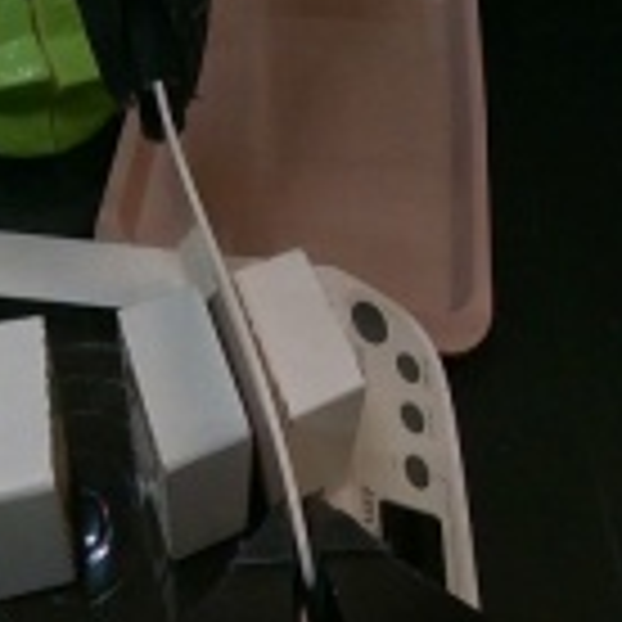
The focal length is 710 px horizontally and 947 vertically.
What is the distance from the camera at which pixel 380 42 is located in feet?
1.17

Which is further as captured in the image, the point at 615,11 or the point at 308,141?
the point at 615,11

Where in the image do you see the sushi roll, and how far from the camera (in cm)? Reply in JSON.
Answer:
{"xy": [33, 448], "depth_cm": 14.4}

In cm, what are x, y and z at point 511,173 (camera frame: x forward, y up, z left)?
(32.7, 4.5, -8.9)

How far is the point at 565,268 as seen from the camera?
0.987 feet

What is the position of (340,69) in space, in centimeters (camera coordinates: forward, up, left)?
(34.3, 8.4, -1.3)

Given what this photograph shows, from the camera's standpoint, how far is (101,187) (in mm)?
286

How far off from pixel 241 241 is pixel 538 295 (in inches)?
4.74

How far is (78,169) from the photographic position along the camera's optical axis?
0.29 m

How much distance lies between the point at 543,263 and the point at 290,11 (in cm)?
15.4

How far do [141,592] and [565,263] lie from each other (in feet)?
0.68

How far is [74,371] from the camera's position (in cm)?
20.2

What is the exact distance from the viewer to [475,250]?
28.3 cm

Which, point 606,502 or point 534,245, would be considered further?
point 534,245

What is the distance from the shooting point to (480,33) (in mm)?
361

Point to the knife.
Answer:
(232, 331)

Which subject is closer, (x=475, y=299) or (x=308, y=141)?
(x=475, y=299)

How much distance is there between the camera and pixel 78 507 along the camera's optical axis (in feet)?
0.59

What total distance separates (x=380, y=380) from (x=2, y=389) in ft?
0.37
